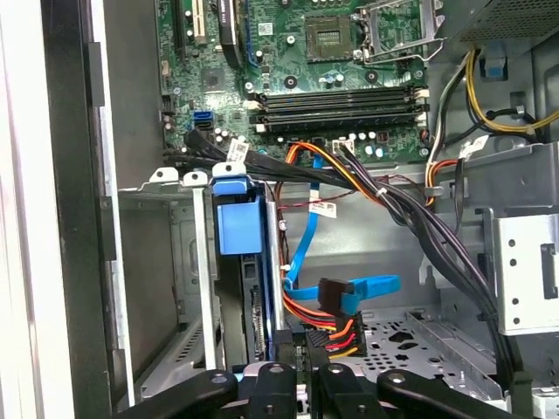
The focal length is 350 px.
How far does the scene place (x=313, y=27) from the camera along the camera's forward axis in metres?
0.319

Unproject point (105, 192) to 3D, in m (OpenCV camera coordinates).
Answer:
(-0.085, -0.010, 0.170)

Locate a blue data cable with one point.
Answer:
(349, 289)

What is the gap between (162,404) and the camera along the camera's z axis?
3.69 inches

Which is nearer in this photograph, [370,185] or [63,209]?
[63,209]

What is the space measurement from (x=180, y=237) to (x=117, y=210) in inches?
6.56

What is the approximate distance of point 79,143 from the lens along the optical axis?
0.539ft

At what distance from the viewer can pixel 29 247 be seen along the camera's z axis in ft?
1.123

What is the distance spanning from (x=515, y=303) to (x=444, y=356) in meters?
0.088

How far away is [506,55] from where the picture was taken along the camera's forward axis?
324 mm

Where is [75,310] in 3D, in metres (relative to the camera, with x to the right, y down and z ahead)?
(-0.097, 0.046, 0.165)

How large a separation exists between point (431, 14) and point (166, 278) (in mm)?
324

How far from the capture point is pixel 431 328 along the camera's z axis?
1.002 feet

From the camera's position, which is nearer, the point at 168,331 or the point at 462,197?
the point at 462,197

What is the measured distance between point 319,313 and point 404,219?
95 mm

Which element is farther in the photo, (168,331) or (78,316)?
(168,331)

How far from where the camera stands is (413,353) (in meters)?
0.257

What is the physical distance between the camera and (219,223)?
17.9cm
